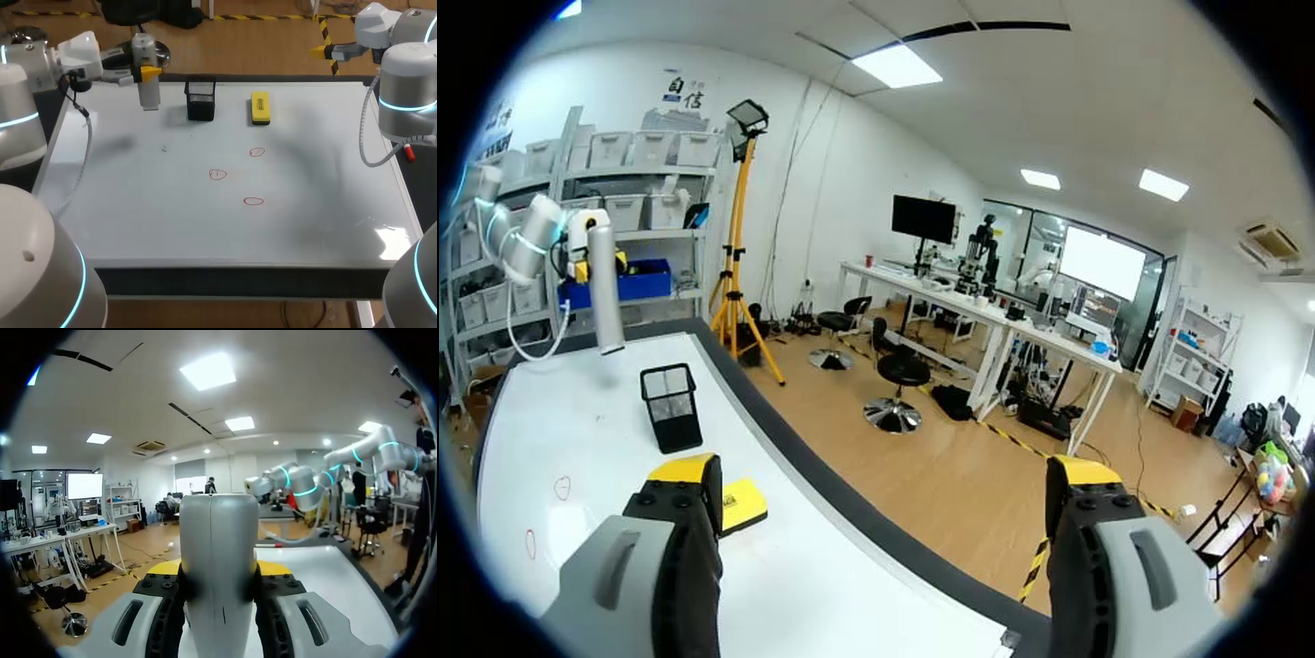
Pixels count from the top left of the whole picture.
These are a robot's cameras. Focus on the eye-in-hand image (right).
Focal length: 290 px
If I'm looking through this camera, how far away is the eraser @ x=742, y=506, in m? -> about 0.248m
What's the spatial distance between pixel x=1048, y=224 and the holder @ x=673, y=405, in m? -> about 6.085m
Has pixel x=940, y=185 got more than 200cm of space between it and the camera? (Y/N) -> Y
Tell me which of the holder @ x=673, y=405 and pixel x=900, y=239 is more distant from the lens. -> pixel x=900, y=239
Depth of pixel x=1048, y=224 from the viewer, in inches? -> about 185.4in
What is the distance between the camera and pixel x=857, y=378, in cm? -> about 217.8cm
